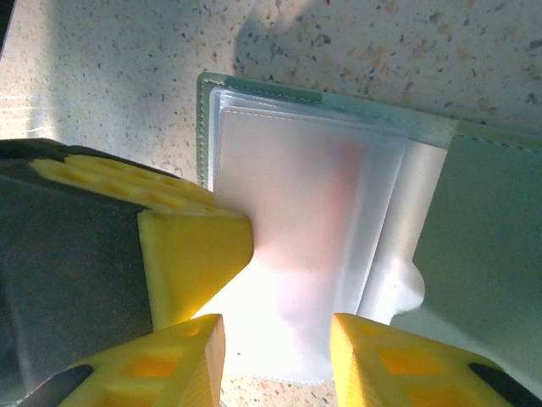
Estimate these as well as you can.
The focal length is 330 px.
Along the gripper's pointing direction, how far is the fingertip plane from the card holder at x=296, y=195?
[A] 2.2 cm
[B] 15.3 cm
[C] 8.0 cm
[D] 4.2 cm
A
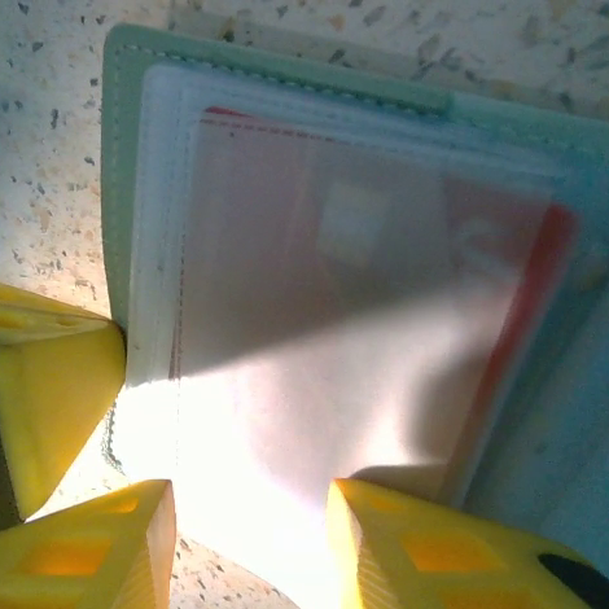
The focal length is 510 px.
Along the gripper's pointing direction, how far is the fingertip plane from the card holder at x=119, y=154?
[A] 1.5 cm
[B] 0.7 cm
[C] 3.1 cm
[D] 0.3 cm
C
